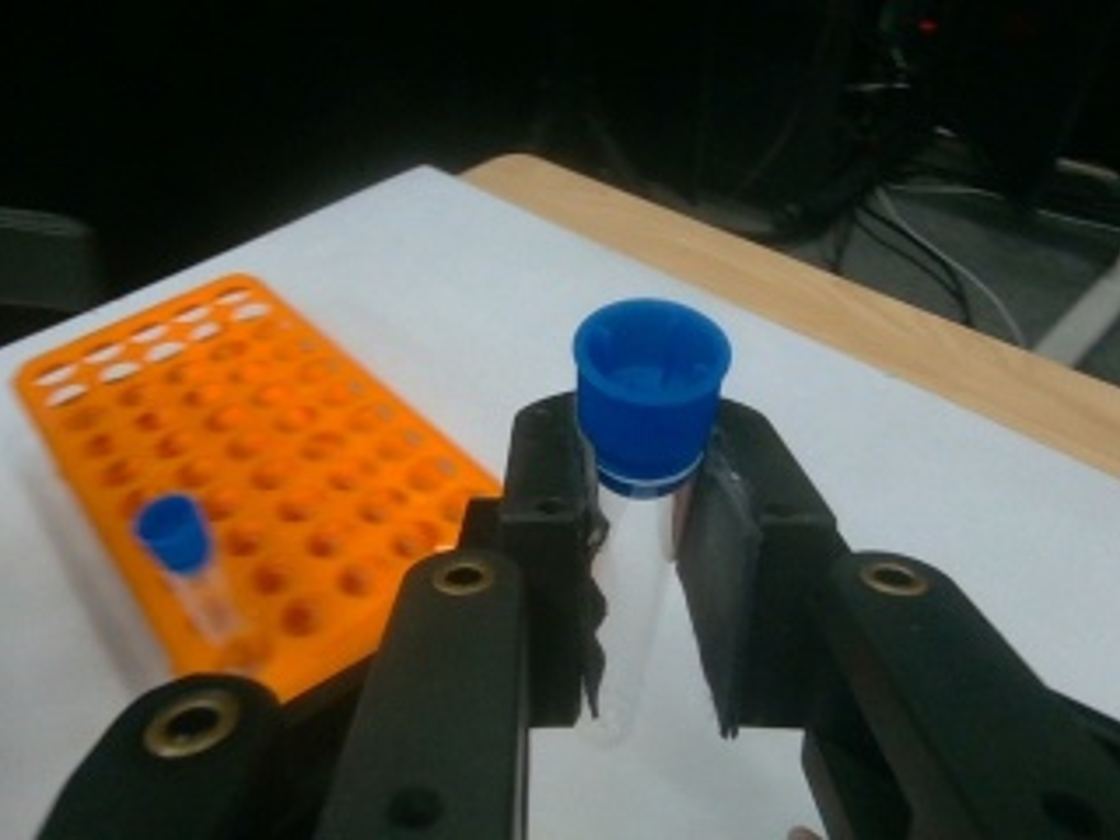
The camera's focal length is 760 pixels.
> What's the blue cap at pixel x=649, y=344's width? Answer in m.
0.013m
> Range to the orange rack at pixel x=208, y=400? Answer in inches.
13.3in
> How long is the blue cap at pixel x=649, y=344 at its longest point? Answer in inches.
0.8in
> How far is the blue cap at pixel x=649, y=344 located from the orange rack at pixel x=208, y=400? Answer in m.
0.308m
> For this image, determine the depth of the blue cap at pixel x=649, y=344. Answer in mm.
76mm
